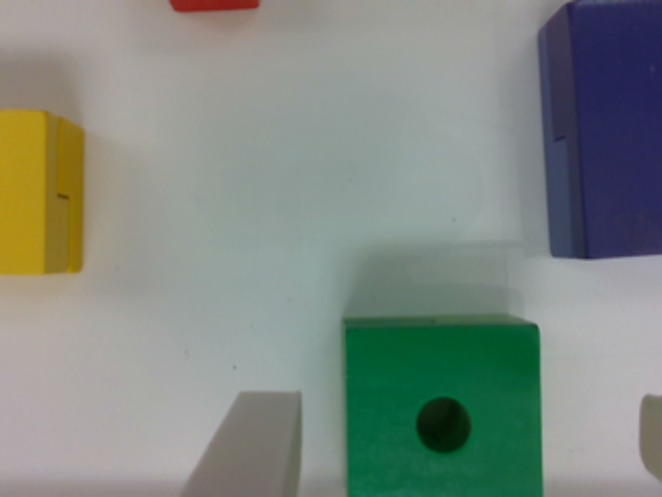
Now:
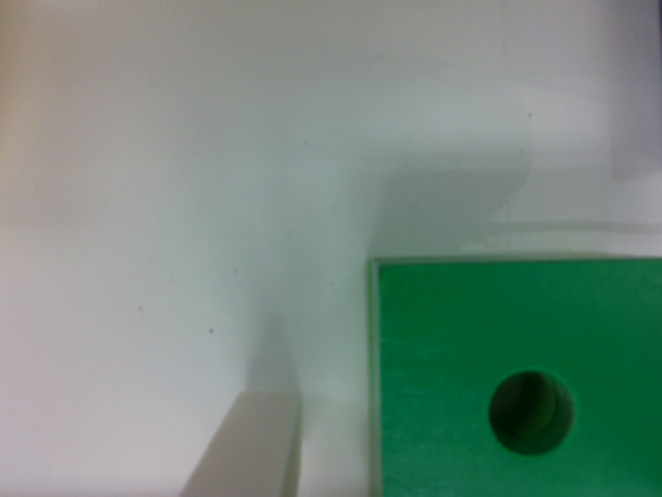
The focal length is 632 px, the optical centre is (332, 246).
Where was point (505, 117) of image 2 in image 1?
[437, 218]
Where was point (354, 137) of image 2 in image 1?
[333, 232]
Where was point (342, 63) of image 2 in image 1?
[324, 181]
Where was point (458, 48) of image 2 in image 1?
[404, 171]
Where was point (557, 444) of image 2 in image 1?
[462, 445]
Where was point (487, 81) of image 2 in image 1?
[424, 194]
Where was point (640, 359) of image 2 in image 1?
[515, 389]
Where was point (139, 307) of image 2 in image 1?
[183, 350]
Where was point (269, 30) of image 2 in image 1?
[274, 159]
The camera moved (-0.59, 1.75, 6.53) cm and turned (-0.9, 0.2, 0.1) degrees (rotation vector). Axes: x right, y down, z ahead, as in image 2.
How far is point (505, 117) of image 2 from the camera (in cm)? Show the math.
Same point in image 1: (437, 218)
Lens distortion: small
Corrected for the turn = (437, 218) rotated by (0.9, -0.2, -0.1) degrees = (435, 208)
Shift in y = 208 - 117 = 91 px
Pixels from centre = 208 - 246 = -38 px
Depth = (focal length · move down - pixels from centre · move ahead) / shift = (632 · 1.75 - (-38) · 6.53) / 91 = (1106 - (-248.14)) / 91 = 1354.14 / 91 = 14.9 cm
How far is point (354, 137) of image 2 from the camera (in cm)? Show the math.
Same point in image 1: (333, 232)
Lens distortion: small
Corrected for the turn = (333, 232) rotated by (0.9, -0.2, -0.1) degrees = (331, 222)
Shift in y = 222 - 137 = 85 px
Pixels from centre = 222 - 246 = -24 px
Depth = (focal length · move down - pixels from centre · move ahead) / shift = (632 · 1.75 - (-24) · 6.53) / 85 = (1106 - (-156.72)) / 85 = 1262.72 / 85 = 14.9 cm
